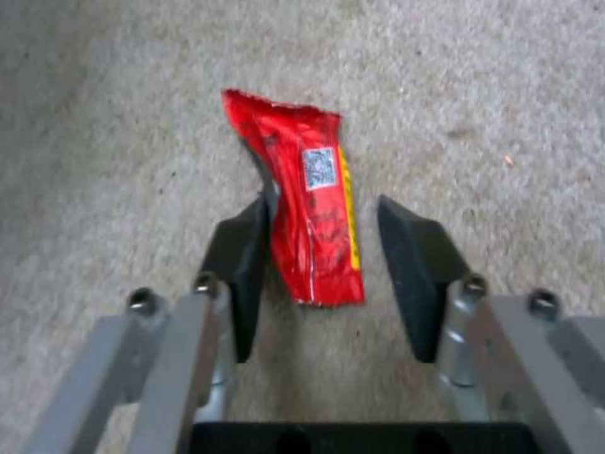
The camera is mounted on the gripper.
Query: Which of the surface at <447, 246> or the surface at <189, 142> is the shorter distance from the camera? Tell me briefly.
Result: Pretty sure it's the surface at <447, 246>.
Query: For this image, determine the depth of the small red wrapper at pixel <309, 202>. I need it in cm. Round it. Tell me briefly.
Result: It's 14 cm away.
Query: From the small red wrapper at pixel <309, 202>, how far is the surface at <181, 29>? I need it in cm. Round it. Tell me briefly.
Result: Somewhere around 11 cm.
